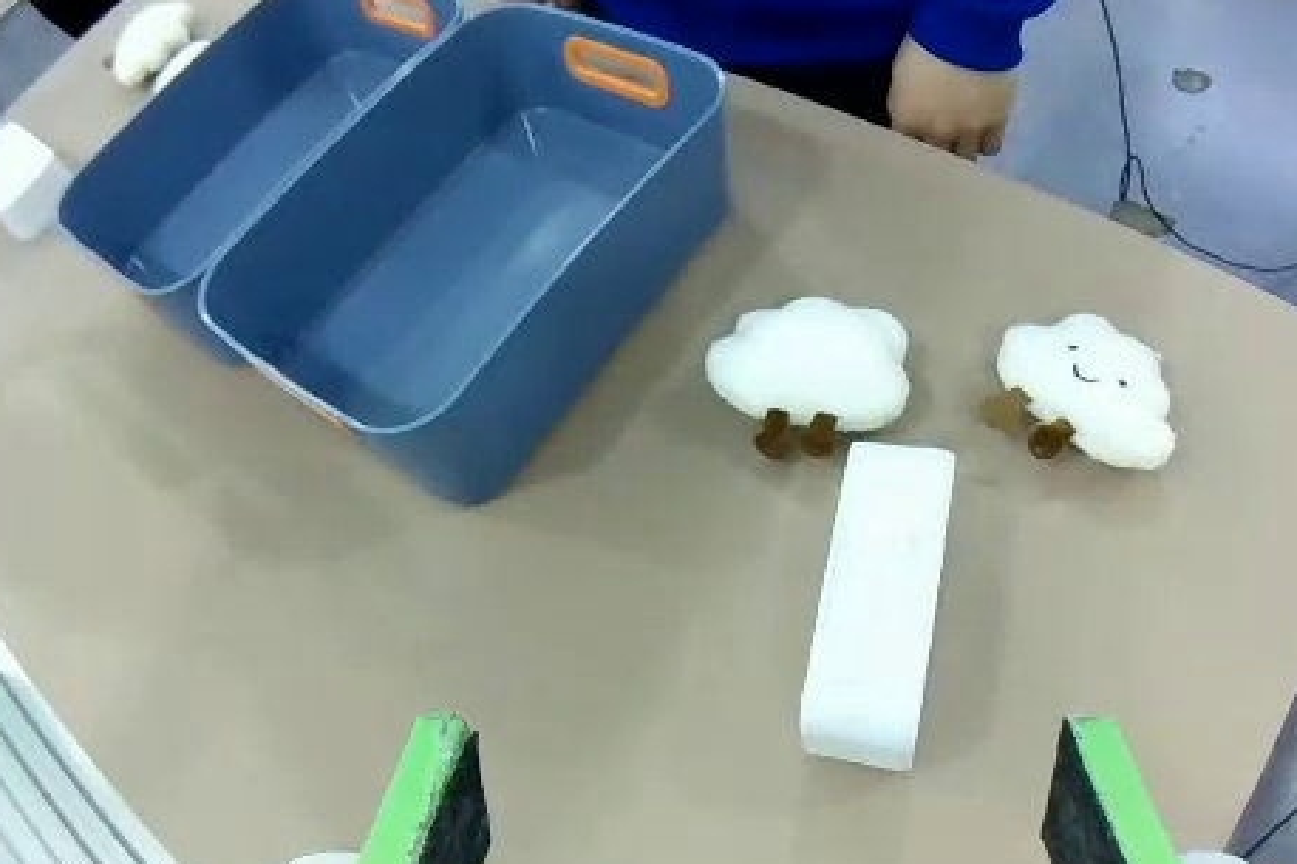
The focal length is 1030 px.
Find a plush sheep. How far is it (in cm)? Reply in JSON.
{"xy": [811, 364], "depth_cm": 50.2}
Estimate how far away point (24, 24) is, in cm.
271.0
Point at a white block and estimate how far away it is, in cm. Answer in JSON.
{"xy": [882, 584], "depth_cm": 41.4}
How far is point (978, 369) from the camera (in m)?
0.54
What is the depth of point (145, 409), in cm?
60.3
